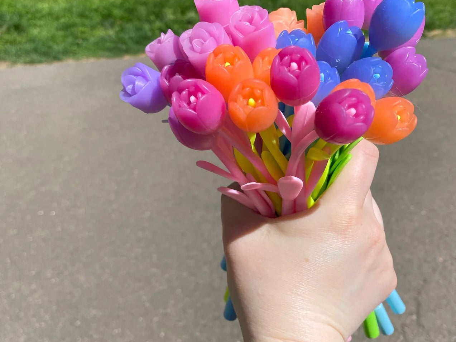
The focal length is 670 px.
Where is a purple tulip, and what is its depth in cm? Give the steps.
Pixel: (344, 116)
Edge pixels: (317, 134), (369, 98)
Size in pixels = √((369 - 317)² + (134 - 98)²) = 63 px
Physical size ≈ 3.2 cm
Depth = focal length × physical size / size in pixels = 670 × 3.2 / 63 = 34.0 cm
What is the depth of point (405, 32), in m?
0.390
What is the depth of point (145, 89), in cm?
38.2
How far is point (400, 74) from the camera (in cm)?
39.0
